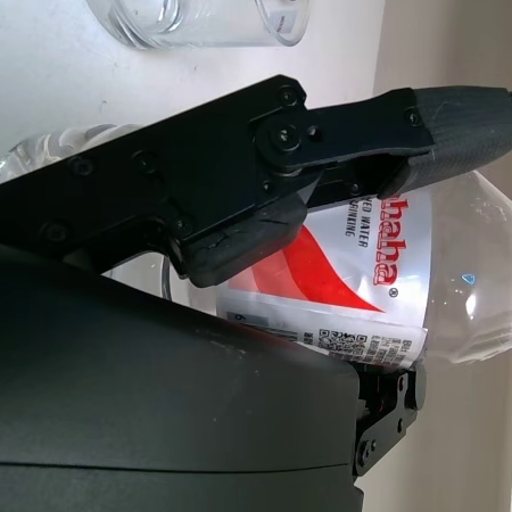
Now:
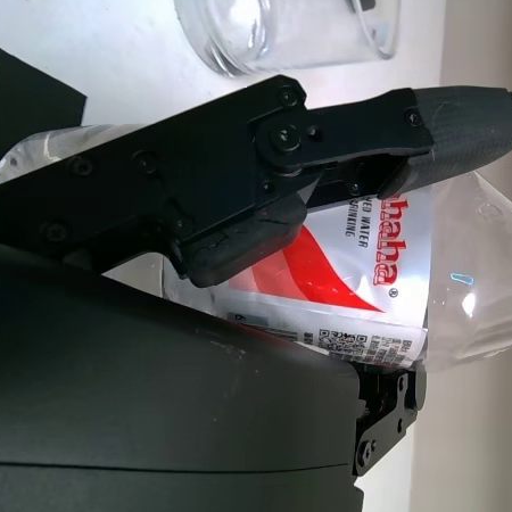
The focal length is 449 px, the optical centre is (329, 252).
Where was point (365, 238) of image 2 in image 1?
moved
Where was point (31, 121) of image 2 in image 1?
out of view
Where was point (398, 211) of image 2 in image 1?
moved
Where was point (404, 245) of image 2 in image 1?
moved
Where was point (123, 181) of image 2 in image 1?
on the gripper
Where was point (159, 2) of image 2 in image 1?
out of view
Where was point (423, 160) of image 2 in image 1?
on the gripper
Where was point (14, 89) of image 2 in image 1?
out of view
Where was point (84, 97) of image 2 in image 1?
out of view
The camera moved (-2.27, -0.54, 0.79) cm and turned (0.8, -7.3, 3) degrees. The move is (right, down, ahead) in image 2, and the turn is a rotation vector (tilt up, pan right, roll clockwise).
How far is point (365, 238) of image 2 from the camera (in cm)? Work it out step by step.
Match in image 1: it moved, so can't triangulate
Depth ~ 10.4 cm
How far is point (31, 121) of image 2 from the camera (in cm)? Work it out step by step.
Match in image 1: out of view, so can't triangulate
Depth ~ 14.4 cm
